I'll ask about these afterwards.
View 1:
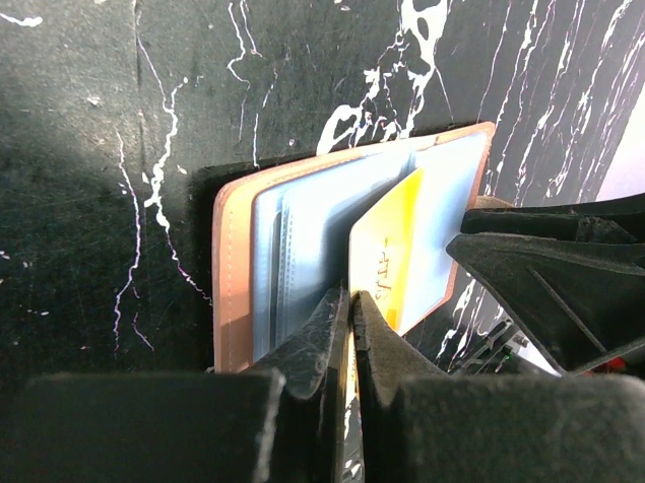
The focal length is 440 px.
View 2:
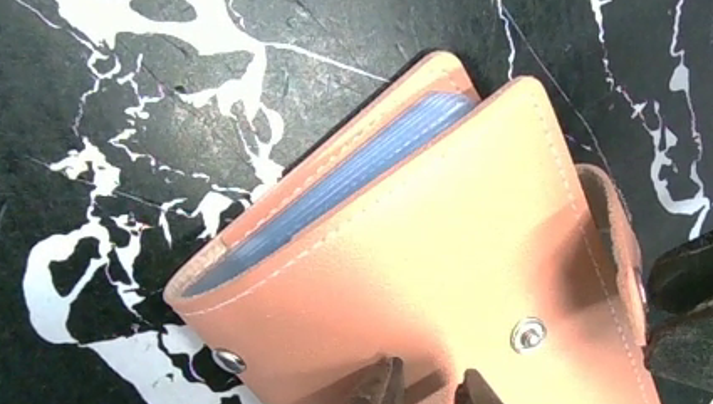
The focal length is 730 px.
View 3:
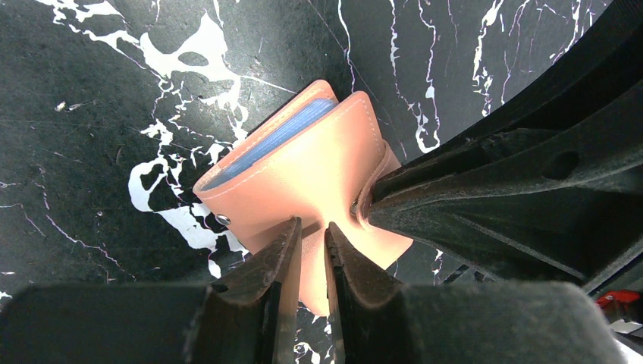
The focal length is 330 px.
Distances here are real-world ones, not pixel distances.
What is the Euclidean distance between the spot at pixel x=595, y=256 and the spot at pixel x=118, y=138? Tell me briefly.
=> Somewhere around 16.0 cm.
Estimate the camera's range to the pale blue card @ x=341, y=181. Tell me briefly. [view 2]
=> Roughly 13.6 cm from the viewpoint.
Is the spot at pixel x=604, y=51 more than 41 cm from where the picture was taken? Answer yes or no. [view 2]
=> No.
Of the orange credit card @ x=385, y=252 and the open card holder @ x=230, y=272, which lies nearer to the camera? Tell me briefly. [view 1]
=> the open card holder
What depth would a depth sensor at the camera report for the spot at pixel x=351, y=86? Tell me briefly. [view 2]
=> Roughly 14.2 cm from the viewpoint.
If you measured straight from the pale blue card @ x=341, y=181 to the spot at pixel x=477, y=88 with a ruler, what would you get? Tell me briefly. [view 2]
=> Straight line: 4.0 cm.
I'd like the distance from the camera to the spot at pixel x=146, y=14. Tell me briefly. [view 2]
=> Roughly 12.3 cm.
